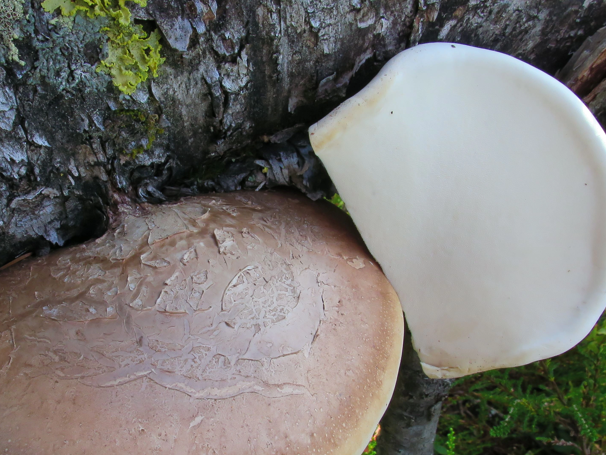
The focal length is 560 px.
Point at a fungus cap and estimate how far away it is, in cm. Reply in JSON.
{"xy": [160, 373], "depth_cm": 17.5}
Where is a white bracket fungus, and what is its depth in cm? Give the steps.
Location: (481, 204)
Endpoints: (397, 56), (566, 350)
Apparent span = sqrt((566 - 397)^2 + (350 - 56)^2) = 339 px
Actual span: about 11.4 cm
Depth = focal length * actual span / apparent span = 560 * 11.4 / 339 = 18.8 cm
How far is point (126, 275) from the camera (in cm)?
19.5
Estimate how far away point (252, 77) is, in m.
0.21
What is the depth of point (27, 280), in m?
0.20
